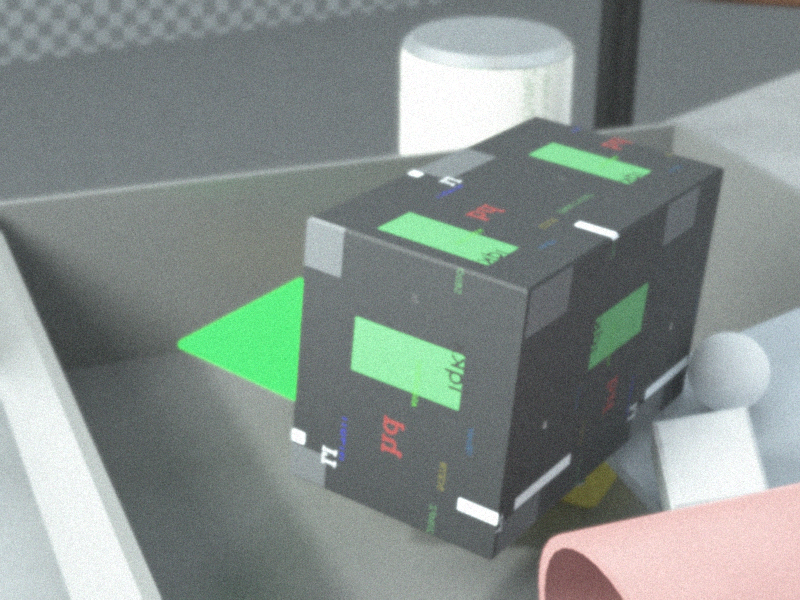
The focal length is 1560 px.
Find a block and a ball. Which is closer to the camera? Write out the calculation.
Block: pixel (706, 458), depth: about 43.2 cm
Ball: pixel (728, 371), depth: about 47.6 cm
Compare the depths: 43.2 < 47.6
Answer: block
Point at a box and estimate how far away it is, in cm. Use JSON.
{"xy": [497, 326], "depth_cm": 38.2}
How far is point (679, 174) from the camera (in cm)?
46.1
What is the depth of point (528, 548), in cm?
50.5
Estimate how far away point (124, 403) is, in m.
0.591
